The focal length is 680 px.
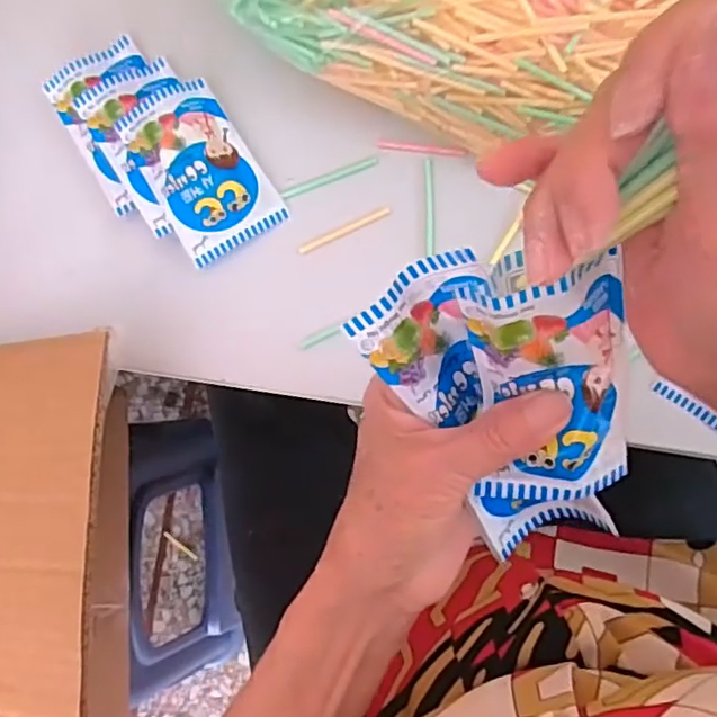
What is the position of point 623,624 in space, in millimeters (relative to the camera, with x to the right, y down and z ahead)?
(135, 135, 348)

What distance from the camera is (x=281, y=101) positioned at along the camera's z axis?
0.431 metres

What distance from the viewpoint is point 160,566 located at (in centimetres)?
106.6

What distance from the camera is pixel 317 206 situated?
42.0 centimetres

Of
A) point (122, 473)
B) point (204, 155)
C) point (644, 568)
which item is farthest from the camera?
point (122, 473)

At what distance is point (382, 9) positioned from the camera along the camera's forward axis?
358 millimetres

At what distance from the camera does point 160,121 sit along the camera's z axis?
411 mm

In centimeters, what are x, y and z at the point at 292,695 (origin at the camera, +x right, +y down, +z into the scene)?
(-2.8, 13.9, 28.3)

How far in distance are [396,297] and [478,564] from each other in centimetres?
25.9

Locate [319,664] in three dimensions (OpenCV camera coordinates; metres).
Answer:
(-0.016, 0.126, 0.281)

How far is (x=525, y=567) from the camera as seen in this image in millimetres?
415

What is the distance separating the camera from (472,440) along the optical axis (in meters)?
0.251

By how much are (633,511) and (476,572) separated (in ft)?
0.480

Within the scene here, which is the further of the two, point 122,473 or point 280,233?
point 122,473

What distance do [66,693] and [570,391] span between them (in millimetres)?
274

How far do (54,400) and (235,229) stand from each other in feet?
0.471

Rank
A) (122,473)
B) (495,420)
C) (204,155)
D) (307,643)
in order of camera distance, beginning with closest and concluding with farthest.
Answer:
1. (495,420)
2. (307,643)
3. (204,155)
4. (122,473)

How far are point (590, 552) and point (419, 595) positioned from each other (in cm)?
25.3

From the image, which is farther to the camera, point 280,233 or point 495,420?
point 280,233

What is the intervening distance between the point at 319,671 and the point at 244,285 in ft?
0.736

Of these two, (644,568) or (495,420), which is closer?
(495,420)

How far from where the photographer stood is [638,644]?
1.125ft

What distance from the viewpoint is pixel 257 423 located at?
1.998 ft
